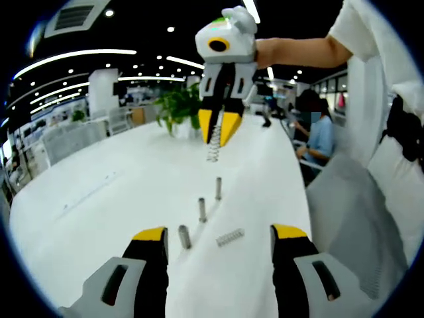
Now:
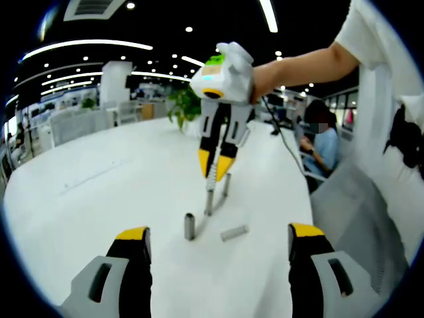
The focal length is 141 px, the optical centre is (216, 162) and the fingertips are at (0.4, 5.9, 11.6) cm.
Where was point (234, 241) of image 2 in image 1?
[230, 246]
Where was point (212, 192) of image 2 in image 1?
[203, 200]
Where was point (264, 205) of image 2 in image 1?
[259, 205]
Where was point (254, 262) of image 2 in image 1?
[251, 265]
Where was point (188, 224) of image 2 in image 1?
[183, 235]
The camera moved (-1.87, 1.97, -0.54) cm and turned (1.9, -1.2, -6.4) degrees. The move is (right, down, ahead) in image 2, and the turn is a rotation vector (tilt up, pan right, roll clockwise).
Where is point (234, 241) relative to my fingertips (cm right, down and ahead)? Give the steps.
Same point in image 1: (230, 246)
Lens distortion: too large to triangulate
Depth ≈ 21.4 cm
Right of the camera ≈ 3.1 cm
Down from the camera ≈ 13.7 cm
Offset = (right, down, depth) - fingertips = (3.1, 13.7, 21.4) - (0.4, 5.9, 11.6) = (2.7, 7.8, 9.8) cm
Is that point where the fingertips would close? no
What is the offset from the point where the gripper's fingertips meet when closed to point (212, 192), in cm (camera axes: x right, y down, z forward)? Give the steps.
Same point in image 1: (203, 200)
Lens distortion: small
Corrected for the turn = (203, 200) rotated by (-1.9, 1.2, 6.4) degrees = (201, 203)
Disparity in x = 201 - 212 = -11 px
Pixels from centre = 201 - 216 = -15 px
Depth = (focal length × move right - pixels from centre × move ahead) / disparity = (141 × (-1.87) - (-15) × (-0.54)) / (-11) = (-263.67 - 8.1) / (-11) = -271.77 / (-11) = 24.7 cm
Right of the camera = (x - centre x) × depth / focal length = (212 - 216) × 24.7 / 141 = -0.7 cm
Down from the camera = (y - centre y) × depth / focal length = (192 - 162) × 24.7 / 141 = 5.3 cm
Offset = (right, down, depth) - fingertips = (-0.7, 5.3, 24.7) - (0.4, 5.9, 11.6) = (-1.1, -0.6, 13.1) cm
Is that point where the fingertips would close? no
